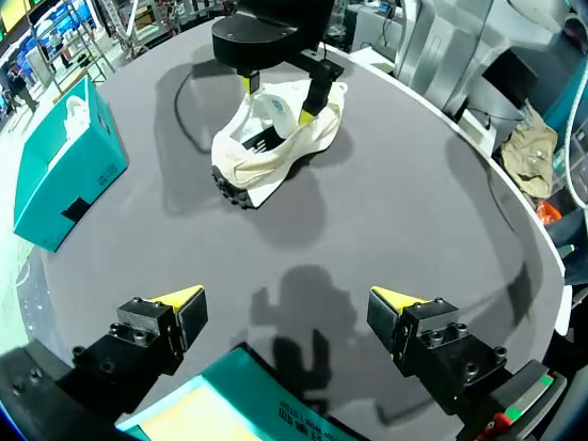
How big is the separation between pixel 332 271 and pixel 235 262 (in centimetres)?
13.5

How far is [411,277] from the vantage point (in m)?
0.30

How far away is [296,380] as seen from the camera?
0.814 feet

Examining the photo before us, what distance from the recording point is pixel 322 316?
281 millimetres

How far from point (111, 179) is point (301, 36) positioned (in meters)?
0.44

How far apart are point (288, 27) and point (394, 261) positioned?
316 mm

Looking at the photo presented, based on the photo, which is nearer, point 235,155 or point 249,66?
point 249,66

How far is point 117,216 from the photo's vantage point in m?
0.33

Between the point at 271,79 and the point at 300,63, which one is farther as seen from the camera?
the point at 271,79

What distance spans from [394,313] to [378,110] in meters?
0.46

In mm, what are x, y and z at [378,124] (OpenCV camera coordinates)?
(170, -192, 403)

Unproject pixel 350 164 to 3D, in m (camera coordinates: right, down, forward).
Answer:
(0.095, -0.093, 0.365)

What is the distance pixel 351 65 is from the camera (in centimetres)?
48.7

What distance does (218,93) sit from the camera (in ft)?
1.44

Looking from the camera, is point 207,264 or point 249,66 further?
point 207,264

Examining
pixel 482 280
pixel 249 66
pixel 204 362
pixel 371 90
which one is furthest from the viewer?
pixel 371 90

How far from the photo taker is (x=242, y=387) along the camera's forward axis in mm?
225

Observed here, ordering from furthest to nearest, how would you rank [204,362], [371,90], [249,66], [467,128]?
[467,128], [371,90], [204,362], [249,66]

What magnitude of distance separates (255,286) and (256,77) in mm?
287

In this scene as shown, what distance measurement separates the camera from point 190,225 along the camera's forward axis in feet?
1.07

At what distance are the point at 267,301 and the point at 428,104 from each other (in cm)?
57.2

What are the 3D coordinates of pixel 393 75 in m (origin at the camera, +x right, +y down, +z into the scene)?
(0.427, -0.621, 0.757)

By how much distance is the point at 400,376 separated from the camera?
244mm
